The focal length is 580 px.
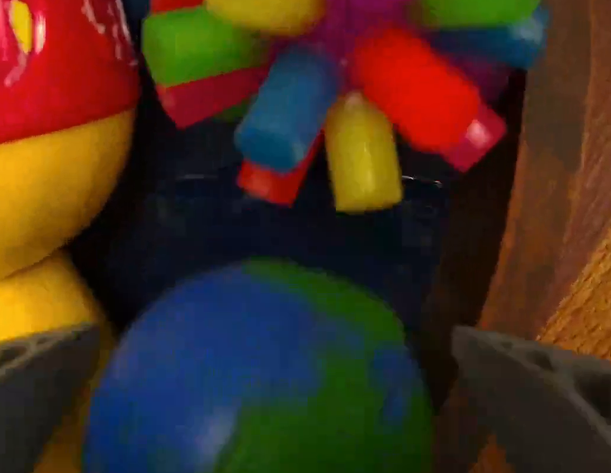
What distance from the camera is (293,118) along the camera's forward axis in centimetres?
9.2

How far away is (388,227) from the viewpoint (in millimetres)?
152

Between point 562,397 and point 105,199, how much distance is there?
0.09 metres

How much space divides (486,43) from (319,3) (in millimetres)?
28

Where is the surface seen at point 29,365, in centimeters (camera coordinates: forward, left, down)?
(9.1, 4.5, 2.2)

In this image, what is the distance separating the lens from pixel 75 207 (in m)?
0.10

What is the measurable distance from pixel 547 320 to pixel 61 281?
13.3 cm

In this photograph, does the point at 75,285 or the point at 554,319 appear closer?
the point at 75,285

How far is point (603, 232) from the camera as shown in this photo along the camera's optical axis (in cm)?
16.3

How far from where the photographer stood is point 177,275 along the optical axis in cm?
15.6

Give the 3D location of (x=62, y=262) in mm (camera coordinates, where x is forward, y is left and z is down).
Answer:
(118, 51, 6)

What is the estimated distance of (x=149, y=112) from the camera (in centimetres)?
14.6

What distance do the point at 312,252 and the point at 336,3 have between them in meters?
0.08

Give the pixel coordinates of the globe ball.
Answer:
[262,444]

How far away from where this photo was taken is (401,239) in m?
0.15

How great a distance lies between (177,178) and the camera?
0.15 m

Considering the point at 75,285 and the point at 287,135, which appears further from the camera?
the point at 75,285

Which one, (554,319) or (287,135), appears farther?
(554,319)
